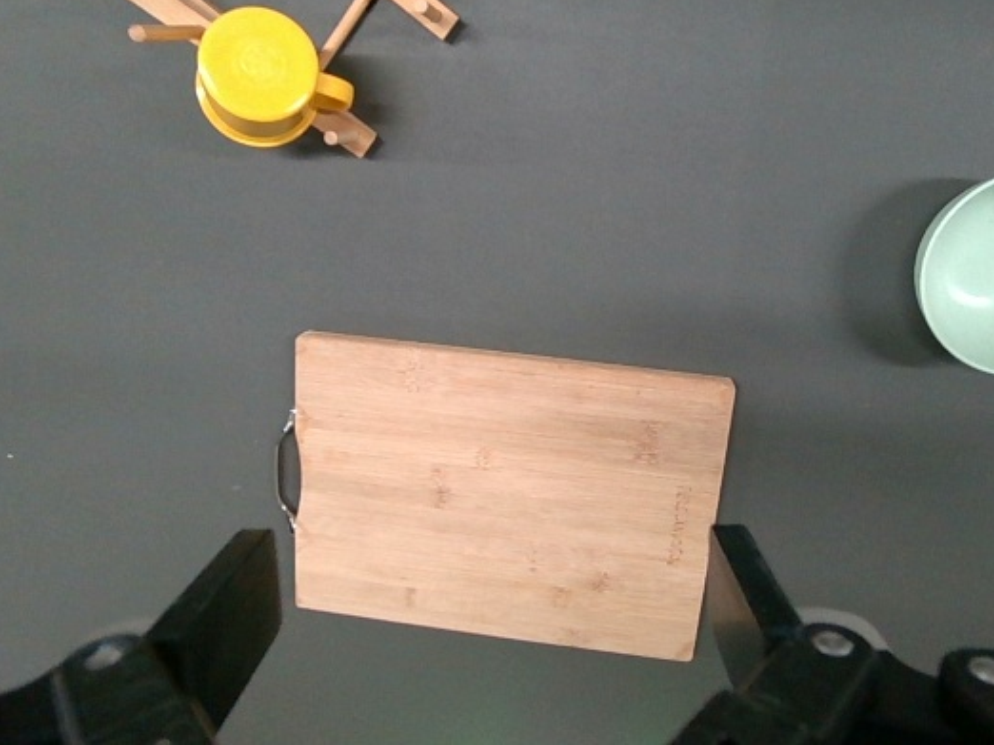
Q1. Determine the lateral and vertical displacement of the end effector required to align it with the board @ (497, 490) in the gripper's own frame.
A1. 2.5 centimeters left / 12.4 centimeters down.

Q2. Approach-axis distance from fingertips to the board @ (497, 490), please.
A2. Approximately 39.7 centimeters.

